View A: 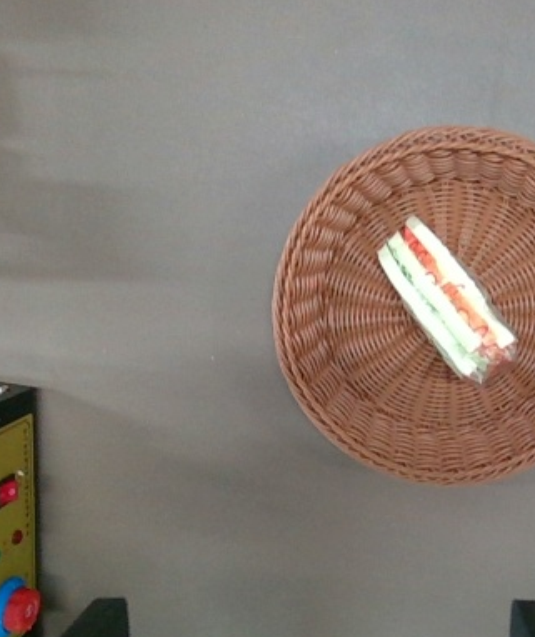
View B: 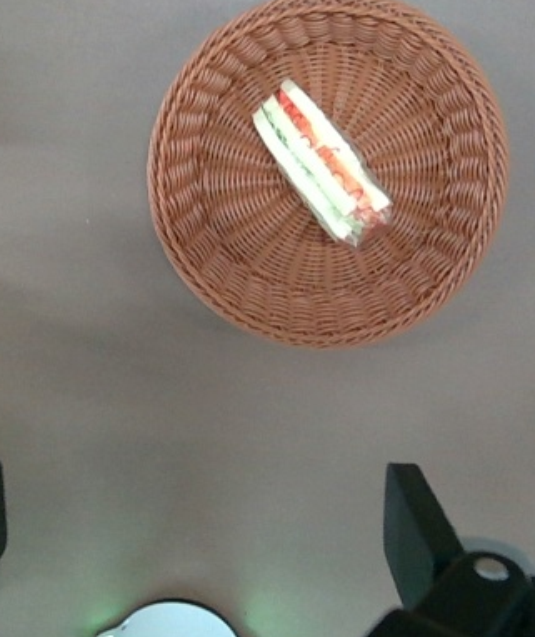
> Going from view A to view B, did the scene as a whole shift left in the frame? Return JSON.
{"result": "yes"}
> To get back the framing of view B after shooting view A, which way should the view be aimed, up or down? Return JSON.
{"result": "down"}
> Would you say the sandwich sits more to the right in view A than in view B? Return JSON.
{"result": "yes"}
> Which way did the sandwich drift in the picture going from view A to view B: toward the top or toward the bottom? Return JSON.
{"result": "toward the top"}
